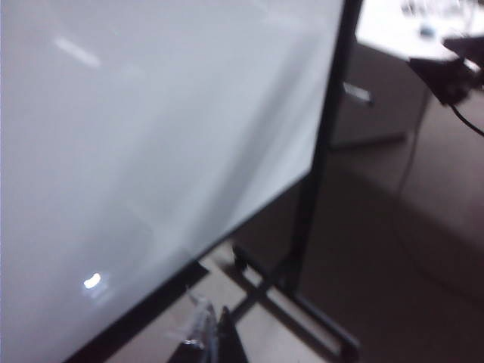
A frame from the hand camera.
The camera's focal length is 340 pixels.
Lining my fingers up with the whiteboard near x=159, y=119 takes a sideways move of 8.9 centimeters left.
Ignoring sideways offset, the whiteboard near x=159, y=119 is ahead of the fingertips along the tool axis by 28.8 centimeters.
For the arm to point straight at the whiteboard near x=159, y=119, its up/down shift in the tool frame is 3.9 centimeters down.
